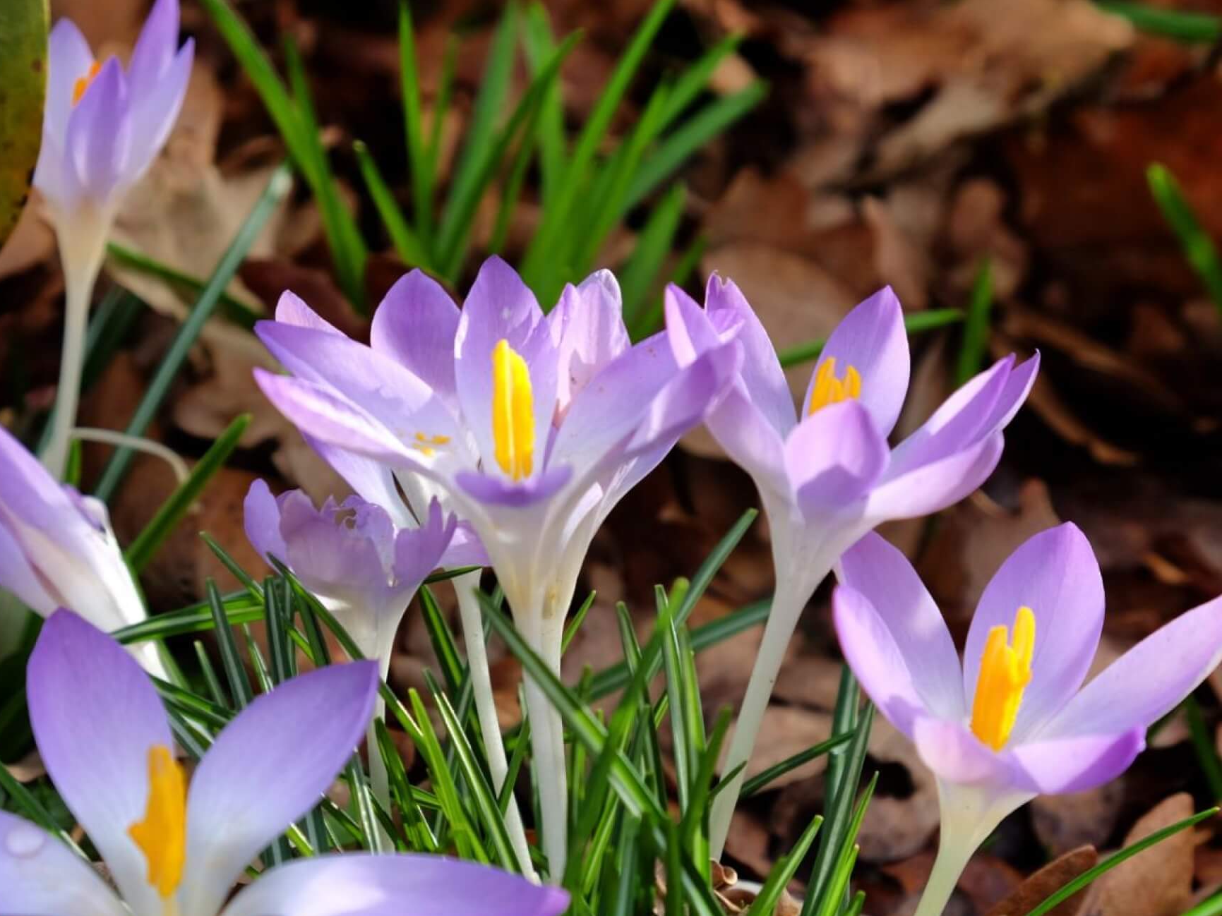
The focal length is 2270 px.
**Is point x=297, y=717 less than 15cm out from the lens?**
no

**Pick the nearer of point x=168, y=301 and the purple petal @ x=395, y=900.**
the purple petal @ x=395, y=900

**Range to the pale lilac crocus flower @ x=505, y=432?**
27.4cm

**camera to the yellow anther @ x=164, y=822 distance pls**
25.5cm

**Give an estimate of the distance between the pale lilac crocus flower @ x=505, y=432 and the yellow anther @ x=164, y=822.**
6.2cm

